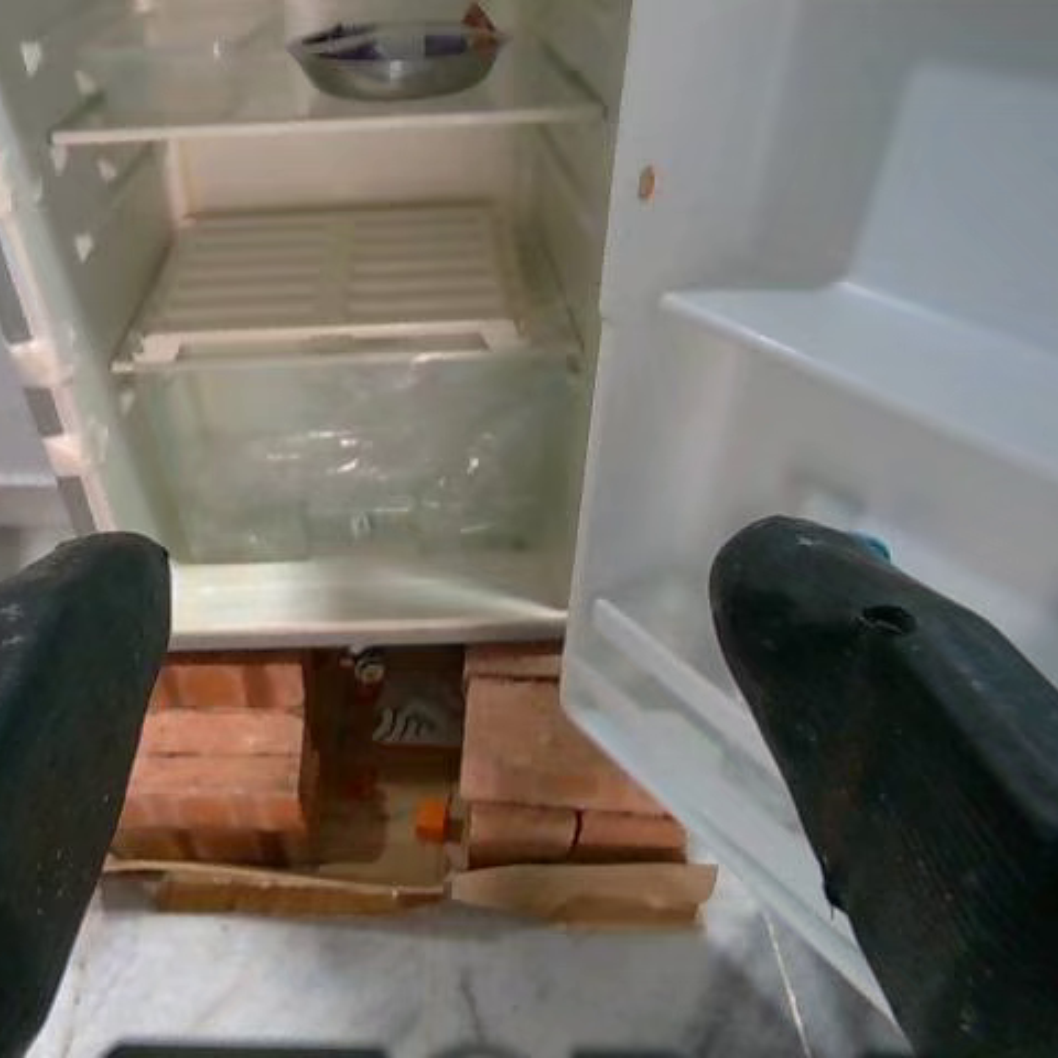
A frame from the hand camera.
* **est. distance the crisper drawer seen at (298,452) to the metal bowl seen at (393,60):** 12.9 inches
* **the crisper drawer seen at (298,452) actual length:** 14.2 inches
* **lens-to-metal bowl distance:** 25.0 inches
